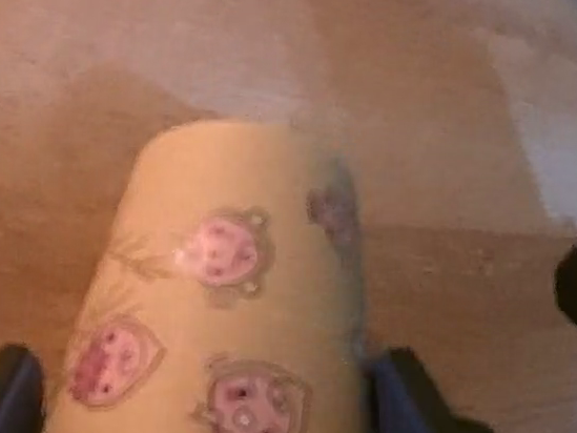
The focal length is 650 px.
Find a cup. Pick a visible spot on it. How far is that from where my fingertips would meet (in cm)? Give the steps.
Where the fingertips would meet: at (200, 374), depth ~ 13.1 cm
Cup: at (207, 419), depth ~ 9.4 cm
Ahead = object depth - fingertip depth = 9.4 - 13.1 = -3.7 cm
Right of the fingertips ~ 0.1 cm
Down from the fingertips ~ -0.2 cm
Distance = sqrt(ahead**2 + right**2 + down**2) = sqrt((-3.7)**2 + 0.1**2 + (-0.2)**2) = 3.7 cm
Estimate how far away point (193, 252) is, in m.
0.114
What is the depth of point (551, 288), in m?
0.227
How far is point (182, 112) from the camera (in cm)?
18.5
